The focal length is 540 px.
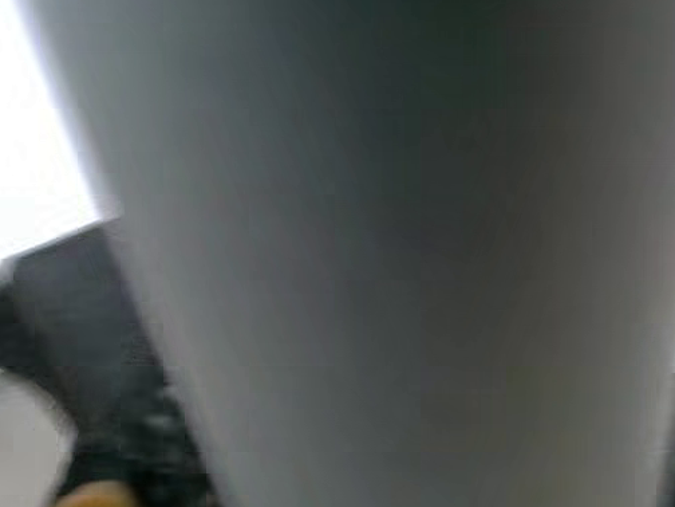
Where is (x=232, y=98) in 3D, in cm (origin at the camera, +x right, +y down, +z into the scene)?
(-1.0, -1.5, 5.2)

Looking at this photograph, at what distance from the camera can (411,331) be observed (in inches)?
2.14

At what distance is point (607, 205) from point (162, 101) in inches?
1.75

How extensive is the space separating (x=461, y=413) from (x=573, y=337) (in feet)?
0.048

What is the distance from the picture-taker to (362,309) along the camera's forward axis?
0.054m

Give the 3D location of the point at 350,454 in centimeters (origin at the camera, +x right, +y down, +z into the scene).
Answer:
(0.2, 2.3, 6.3)

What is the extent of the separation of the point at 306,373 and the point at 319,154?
0.074ft

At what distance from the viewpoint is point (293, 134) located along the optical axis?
5.1cm

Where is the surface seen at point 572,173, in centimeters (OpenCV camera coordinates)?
(2.2, -0.7, 5.0)

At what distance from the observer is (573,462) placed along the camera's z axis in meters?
0.070

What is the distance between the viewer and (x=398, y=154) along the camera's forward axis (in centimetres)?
5.0

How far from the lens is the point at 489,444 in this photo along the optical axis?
0.063 metres

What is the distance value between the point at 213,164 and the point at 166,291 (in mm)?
17

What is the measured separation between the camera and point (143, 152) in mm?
56

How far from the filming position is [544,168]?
1.94 inches

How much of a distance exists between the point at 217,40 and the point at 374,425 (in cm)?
4.3

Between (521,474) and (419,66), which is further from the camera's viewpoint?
(521,474)

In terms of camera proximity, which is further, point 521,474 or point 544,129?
point 521,474

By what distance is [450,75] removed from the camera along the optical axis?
0.153ft

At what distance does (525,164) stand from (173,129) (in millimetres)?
35
